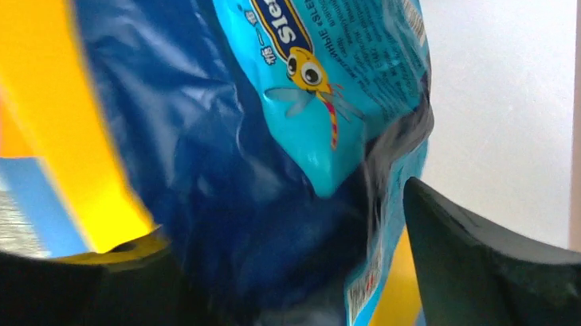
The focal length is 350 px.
Q1. What's the horizontal offset of the blue candy bag located at column 257, row 49 from the tool tip in this view in cm? Reply in plain English.
A1. For the blue candy bag located at column 257, row 49: 1.7 cm to the left.

Q2. In 3D, how far are the fingertips from the yellow board located at column 43, row 83 in cm? Answer in a sentence.
A2. The gap is 17.3 cm.

